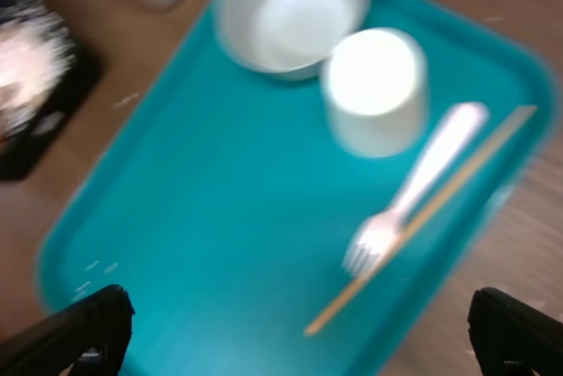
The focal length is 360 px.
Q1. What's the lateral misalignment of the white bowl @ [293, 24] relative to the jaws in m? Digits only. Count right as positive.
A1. -0.008

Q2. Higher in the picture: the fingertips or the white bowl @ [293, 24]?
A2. the white bowl @ [293, 24]

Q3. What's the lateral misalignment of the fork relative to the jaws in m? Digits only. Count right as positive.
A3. 0.086

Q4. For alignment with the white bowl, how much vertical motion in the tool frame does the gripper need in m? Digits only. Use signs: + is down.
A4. -0.058

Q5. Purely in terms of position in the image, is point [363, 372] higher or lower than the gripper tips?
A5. lower

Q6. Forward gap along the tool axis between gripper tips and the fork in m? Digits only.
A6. 0.175

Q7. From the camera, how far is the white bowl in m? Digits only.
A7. 0.325

